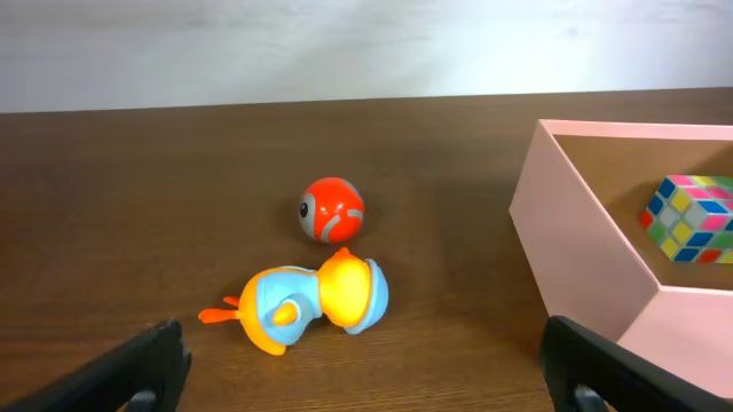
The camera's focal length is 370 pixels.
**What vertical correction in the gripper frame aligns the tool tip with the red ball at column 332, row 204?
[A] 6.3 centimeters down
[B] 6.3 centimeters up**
A

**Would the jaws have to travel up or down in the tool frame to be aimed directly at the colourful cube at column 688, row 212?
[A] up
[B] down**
B

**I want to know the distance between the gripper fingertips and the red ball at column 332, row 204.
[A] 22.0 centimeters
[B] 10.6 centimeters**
A

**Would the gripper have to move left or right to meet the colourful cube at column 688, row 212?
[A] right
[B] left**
A

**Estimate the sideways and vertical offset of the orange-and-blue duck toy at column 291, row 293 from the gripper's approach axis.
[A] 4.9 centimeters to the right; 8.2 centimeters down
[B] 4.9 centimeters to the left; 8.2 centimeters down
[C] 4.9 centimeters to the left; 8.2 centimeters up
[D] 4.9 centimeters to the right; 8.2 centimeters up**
B

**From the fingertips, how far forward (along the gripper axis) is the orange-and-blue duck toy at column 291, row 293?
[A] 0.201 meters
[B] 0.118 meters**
B

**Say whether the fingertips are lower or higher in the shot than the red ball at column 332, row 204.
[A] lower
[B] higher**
A

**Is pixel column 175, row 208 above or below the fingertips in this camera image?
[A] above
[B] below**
A

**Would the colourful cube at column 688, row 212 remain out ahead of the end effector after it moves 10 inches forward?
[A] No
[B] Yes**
A

